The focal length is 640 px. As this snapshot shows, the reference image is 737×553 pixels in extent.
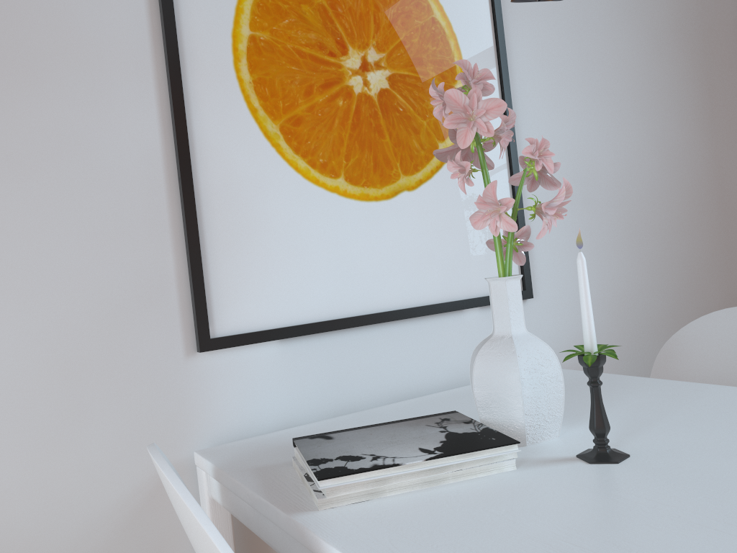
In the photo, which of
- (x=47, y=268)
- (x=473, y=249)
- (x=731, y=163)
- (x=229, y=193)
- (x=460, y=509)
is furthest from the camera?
(x=731, y=163)

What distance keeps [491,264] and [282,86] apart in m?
0.61

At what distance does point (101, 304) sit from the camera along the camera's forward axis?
3.42ft

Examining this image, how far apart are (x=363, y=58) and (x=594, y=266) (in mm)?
803

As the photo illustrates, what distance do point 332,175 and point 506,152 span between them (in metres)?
0.47

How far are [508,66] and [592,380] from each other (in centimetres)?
95

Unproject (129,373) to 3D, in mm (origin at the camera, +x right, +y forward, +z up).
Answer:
(-365, 1060, -173)

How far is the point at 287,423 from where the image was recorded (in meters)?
1.19

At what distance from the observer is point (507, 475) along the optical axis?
0.79 m

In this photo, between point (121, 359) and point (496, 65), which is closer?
point (121, 359)

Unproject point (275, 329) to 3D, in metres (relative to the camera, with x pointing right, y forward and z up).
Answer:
(-0.14, 1.17, -0.11)

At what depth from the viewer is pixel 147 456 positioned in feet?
3.50

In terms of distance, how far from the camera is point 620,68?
5.66 ft

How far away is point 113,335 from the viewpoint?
1050 mm

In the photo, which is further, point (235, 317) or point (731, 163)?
point (731, 163)

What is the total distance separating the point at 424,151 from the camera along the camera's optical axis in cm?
137

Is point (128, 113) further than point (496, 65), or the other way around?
point (496, 65)

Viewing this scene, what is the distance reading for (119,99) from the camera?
108 centimetres

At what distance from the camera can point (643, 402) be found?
42.0 inches

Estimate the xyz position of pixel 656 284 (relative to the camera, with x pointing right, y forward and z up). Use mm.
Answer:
(845, 1753, -40)

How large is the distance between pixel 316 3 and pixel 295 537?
3.24 feet

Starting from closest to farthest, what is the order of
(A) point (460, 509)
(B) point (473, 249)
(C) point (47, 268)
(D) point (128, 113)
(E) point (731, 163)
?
(A) point (460, 509) → (C) point (47, 268) → (D) point (128, 113) → (B) point (473, 249) → (E) point (731, 163)

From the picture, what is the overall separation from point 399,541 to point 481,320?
850 mm
